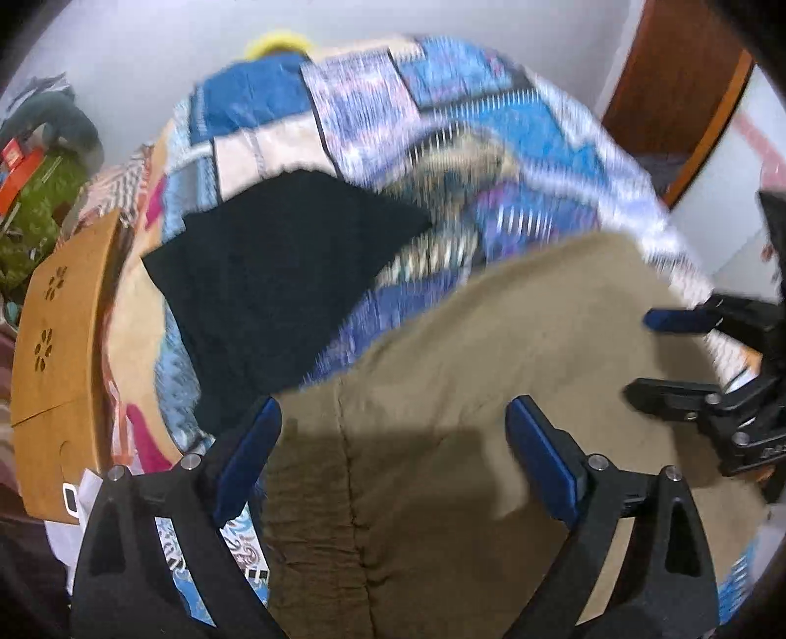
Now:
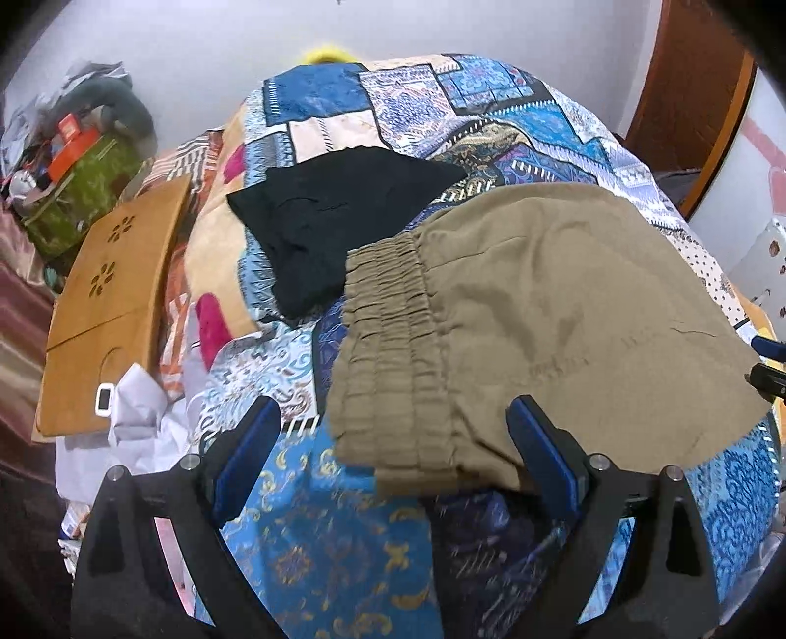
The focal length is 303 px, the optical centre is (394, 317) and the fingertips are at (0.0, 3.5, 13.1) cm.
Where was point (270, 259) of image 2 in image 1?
[192, 359]
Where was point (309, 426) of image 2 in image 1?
[263, 577]
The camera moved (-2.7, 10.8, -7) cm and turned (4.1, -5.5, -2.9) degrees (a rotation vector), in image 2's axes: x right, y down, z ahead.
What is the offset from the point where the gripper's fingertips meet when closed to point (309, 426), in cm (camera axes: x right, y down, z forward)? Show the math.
Match in image 1: (263, 577)
Lens distortion: too large to triangulate
Estimated depth ≈ 20.1 cm
Right of the camera ≈ -6.1 cm
Down from the camera ≈ 7.8 cm
Offset = (right, down, depth) − fingertips = (-6.1, 7.8, 20.1) − (0.0, 3.5, 13.1) = (-6.1, 4.3, 7.0) cm
Would the fingertips close on that exact spot? no
